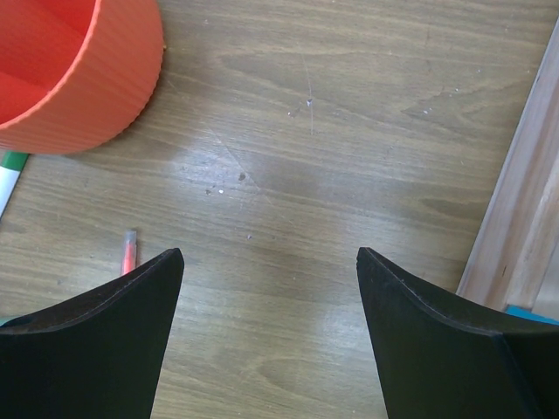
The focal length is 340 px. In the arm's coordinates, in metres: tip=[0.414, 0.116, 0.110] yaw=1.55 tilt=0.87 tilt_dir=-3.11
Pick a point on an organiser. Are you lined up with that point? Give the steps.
Organiser: at (96, 78)
Going straight down, the gripper lands at: (281, 239)
Error right in the image ≈ -0.084 m
Error up in the image ≈ 0.085 m
Image right, in the arm's axes = (cos(yaw), sin(yaw)) = (cos(1.55), sin(1.55)) = (0.021, 1.000)
Image up, in the arm's axes = (-sin(yaw), cos(yaw)) = (-1.000, 0.021)
Move = error right × image right + error up × image up = -0.084 × (0.021, 1.000) + 0.085 × (-1.000, 0.021) = (-0.087, -0.082) m
Target = tip + move = (0.414, 0.116) + (-0.087, -0.082) = (0.327, 0.034) m
Distance to move = √((-0.087)² + (-0.082)²) = 0.120 m
Lined up (within 0.02 m)? 0.120 ≥ 0.02, so no
